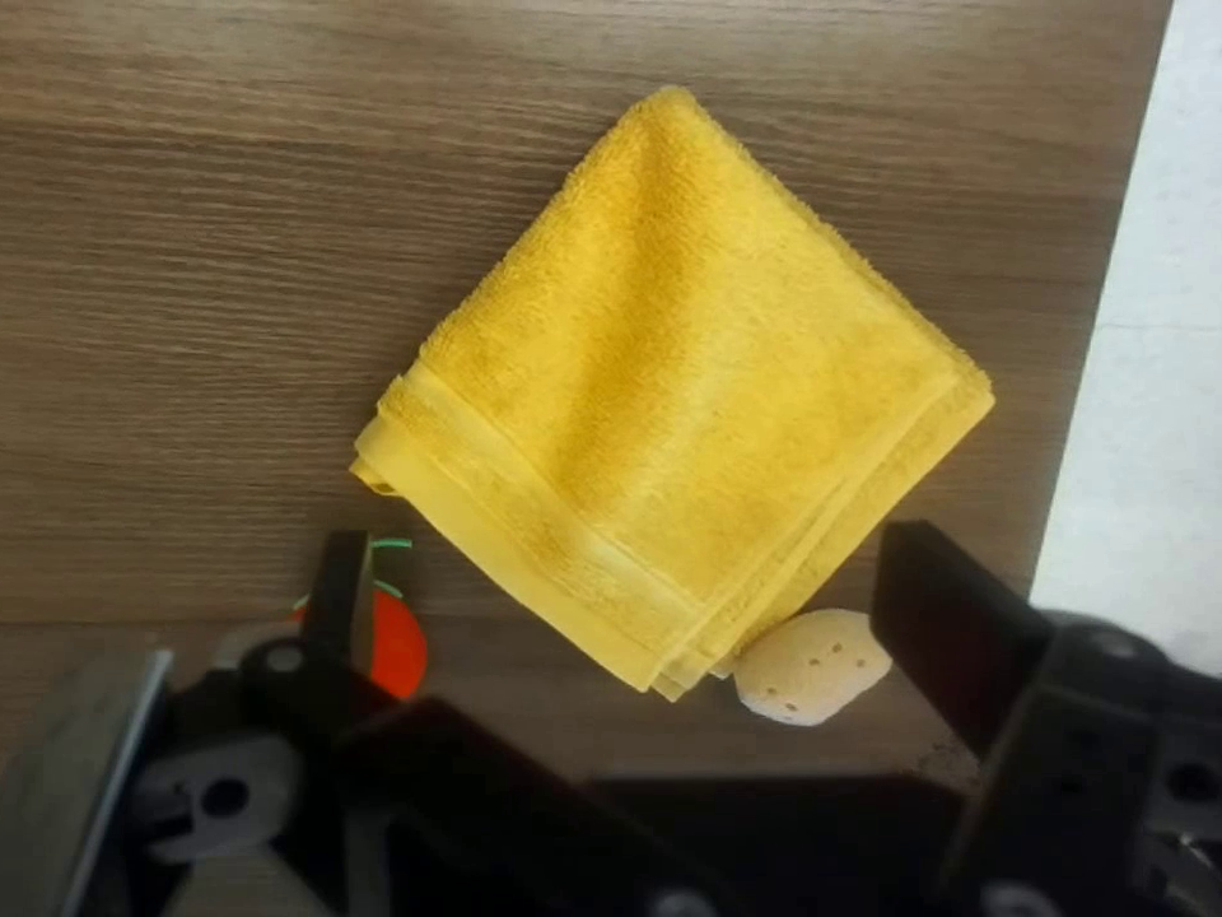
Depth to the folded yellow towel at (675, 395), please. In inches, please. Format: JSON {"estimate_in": 13.3}
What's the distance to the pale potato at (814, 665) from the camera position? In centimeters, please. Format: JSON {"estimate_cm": 37.1}
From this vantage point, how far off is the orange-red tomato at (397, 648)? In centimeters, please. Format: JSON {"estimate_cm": 37.2}
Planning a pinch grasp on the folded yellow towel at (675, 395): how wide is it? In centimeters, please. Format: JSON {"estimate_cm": 17.6}
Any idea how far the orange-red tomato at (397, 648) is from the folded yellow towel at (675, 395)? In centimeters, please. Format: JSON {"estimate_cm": 14.7}
